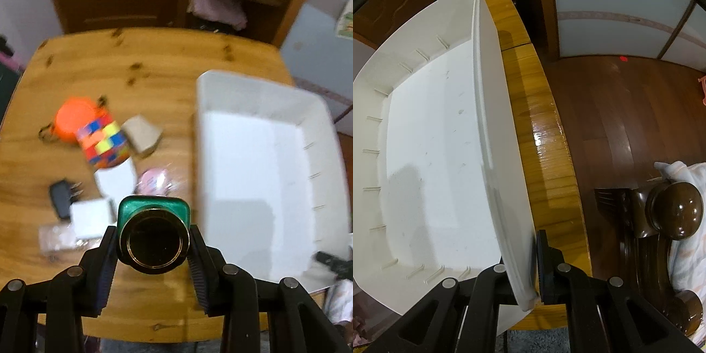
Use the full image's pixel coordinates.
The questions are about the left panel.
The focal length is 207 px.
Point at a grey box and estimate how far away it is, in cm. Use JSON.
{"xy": [142, 135], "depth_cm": 30.6}
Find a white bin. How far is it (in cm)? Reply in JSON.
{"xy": [268, 175], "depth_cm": 30.7}
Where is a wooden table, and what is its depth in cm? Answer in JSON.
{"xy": [69, 65], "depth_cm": 38.8}
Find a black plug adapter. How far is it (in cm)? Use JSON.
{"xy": [63, 198], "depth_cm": 28.3}
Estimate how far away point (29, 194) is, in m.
0.309
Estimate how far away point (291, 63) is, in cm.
68.1
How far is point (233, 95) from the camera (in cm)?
30.2
